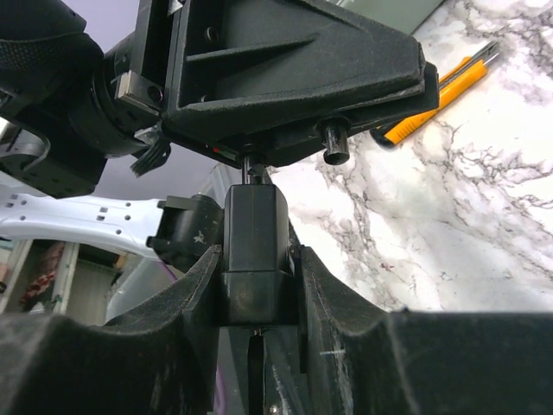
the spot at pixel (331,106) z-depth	0.107 m
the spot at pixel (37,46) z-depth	0.156 m
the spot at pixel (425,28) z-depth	0.416 m
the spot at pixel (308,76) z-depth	0.107 m
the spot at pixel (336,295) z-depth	0.090 m
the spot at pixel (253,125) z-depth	0.120 m
